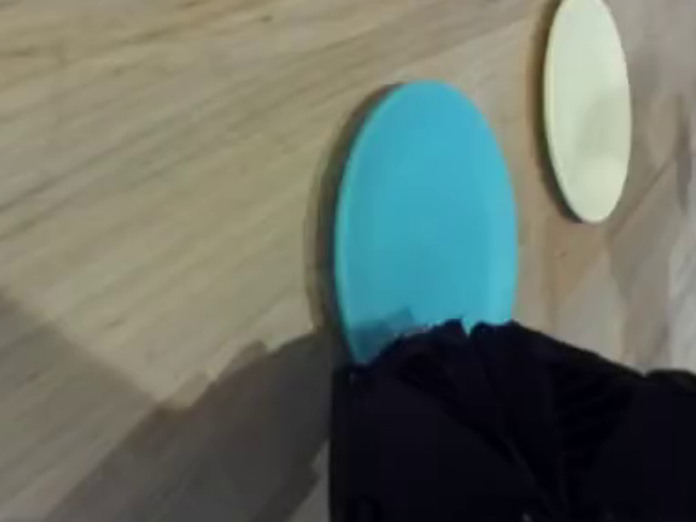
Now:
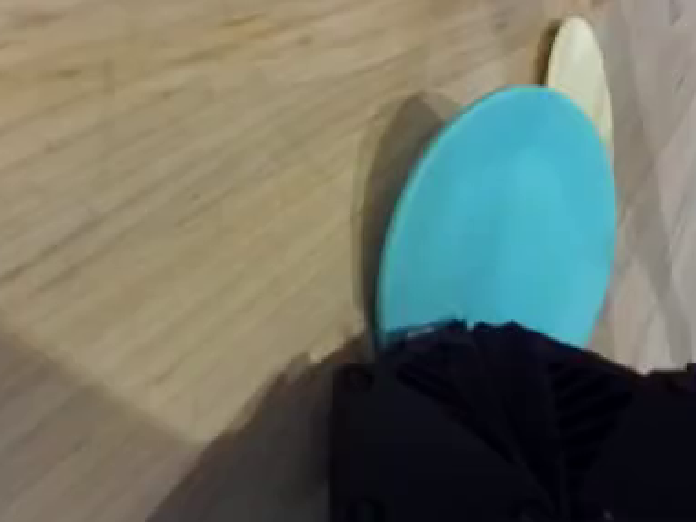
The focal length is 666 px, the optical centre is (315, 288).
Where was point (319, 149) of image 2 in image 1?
[281, 120]
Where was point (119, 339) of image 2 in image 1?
[72, 287]
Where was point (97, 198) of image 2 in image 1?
[50, 163]
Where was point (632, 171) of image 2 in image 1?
[662, 145]
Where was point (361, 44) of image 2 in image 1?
[328, 21]
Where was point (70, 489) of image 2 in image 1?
[26, 414]
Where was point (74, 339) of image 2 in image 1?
[27, 285]
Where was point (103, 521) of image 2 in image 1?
[58, 444]
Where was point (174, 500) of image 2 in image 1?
[128, 433]
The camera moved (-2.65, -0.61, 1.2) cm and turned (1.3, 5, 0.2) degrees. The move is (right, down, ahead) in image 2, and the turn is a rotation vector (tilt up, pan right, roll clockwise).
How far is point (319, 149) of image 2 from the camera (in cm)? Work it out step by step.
Same point in image 1: (281, 120)
Lens distortion: small
Corrected for the turn = (281, 120) rotated by (-1.3, -5, -0.2) degrees = (222, 135)
Disparity in x = 222 - 319 = -97 px
Pixels from centre = 222 - 315 = -93 px
Depth = (focal length * move right - pixels from centre * move ahead) / disparity = (666 * (-2.65) - (-93) * 1.2) / (-97) = (-1764.9 - (-111.6)) / (-97) = -1653.3 / (-97) = 17.0 cm
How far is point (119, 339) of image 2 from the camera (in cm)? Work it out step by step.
Same point in image 1: (72, 287)
Lens distortion: small
Corrected for the turn = (72, 287) rotated by (-1.3, -5, -0.2) degrees = (4, 303)
Disparity in x = 4 - 119 = -115 px
Pixels from centre = 4 - 315 = -311 px
Depth = (focal length * move right - pixels from centre * move ahead) / disparity = (666 * (-2.65) - (-311) * 1.2) / (-115) = (-1764.9 - (-373.2)) / (-115) = -1391.7 / (-115) = 12.1 cm
